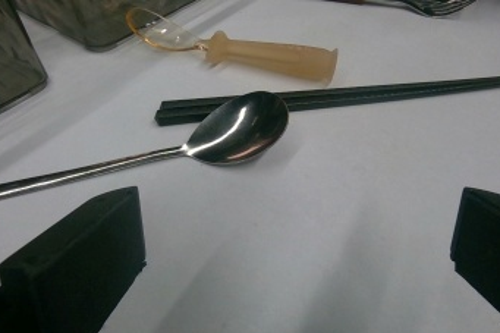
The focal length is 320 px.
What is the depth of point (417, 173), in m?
0.168
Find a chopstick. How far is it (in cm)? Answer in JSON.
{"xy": [186, 110], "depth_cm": 16.7}
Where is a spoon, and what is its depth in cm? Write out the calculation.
Pixel: (301, 62)
Edges: (128, 25), (333, 70)
Size in the image = √((333 − 128)² + (70 − 25)²) = 210 px
Physical size ≈ 13.0 cm
Distance = focal length × physical size ÷ size in the image = 320 × 13.0 ÷ 210 = 19.8 cm
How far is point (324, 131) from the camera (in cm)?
17.8
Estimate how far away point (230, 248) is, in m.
0.131
